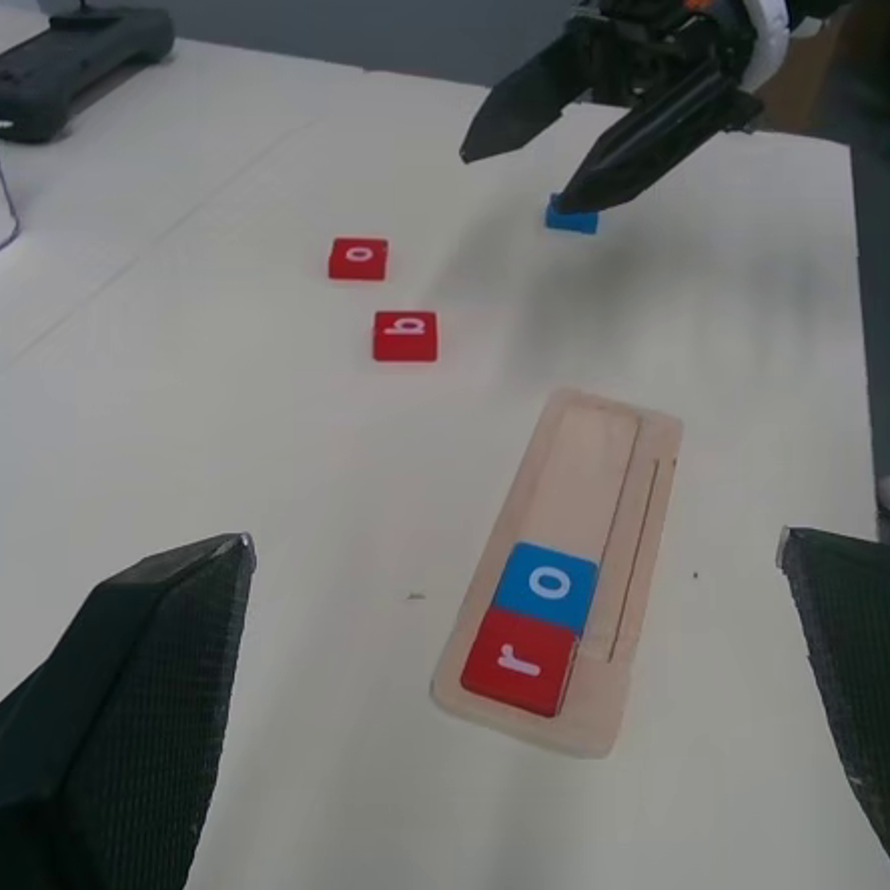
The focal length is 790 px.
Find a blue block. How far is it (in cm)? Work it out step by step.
Pixel: (548, 586)
Endpoints: (503, 571), (593, 600)
Size in pixels = √((593 − 503)² + (600 − 571)²) = 95 px
Actual size ≈ 3.5 cm
Distance from the camera = focal length × actual size ÷ size in pixels = 790 × 3.5 ÷ 95 = 29.1 cm
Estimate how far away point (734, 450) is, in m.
0.357
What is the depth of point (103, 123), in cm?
58.3
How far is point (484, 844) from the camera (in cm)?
22.8
